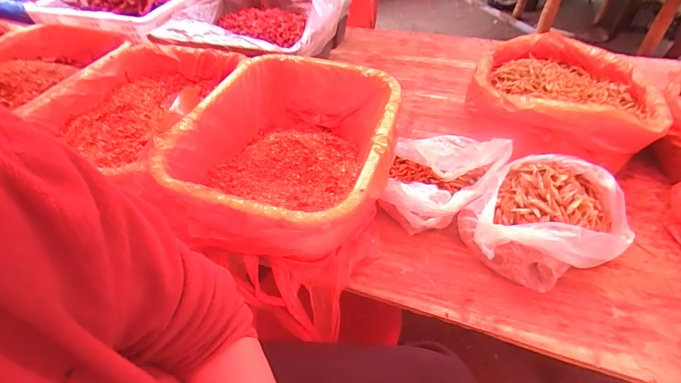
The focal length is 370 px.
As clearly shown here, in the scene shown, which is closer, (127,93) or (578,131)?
(578,131)

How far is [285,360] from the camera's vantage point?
42.5 cm

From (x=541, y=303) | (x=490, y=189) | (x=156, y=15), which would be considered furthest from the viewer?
(x=156, y=15)

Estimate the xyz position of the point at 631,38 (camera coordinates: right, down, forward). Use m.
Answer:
(1.673, -0.876, 2.116)

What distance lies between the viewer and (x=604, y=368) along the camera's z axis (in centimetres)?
43.7

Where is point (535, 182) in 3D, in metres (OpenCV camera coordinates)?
(0.297, -0.013, 0.563)

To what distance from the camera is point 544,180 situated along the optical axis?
0.56 metres

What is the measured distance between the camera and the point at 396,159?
662 millimetres

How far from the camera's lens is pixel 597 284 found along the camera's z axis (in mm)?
512

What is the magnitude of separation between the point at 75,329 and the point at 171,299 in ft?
0.33

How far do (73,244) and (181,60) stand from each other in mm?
708

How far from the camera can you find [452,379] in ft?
1.30

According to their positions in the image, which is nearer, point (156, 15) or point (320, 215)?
point (320, 215)

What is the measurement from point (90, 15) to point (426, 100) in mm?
830

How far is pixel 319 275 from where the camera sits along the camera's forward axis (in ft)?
1.71

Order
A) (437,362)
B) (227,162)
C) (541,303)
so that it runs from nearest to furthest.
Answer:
(437,362) → (541,303) → (227,162)

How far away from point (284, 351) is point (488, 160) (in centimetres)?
41.6

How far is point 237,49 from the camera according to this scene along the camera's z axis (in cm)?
76.4

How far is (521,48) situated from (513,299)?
58.0 cm

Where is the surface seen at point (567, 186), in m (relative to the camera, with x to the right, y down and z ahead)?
(0.342, -0.007, 0.557)

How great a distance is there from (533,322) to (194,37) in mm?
818

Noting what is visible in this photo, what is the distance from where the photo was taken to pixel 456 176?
1.934 feet

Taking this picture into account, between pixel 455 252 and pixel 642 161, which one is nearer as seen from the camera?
pixel 455 252
